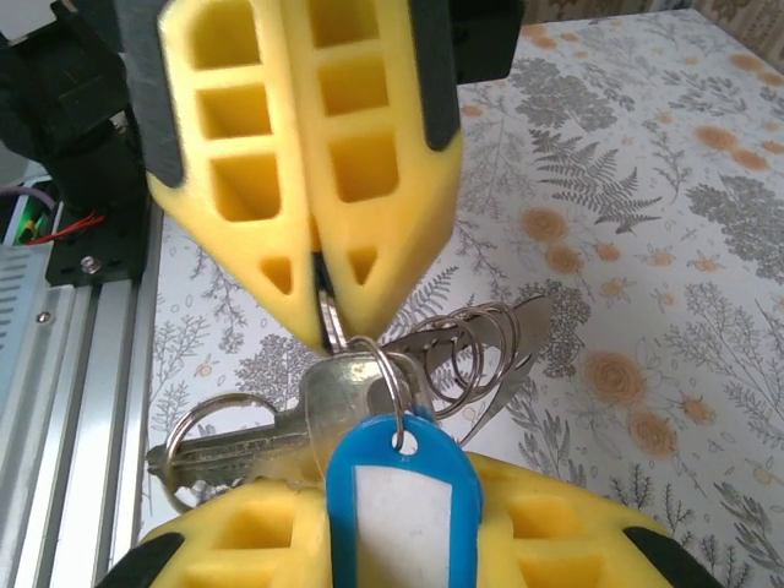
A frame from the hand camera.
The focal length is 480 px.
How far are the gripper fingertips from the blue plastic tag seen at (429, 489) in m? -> about 0.026 meters
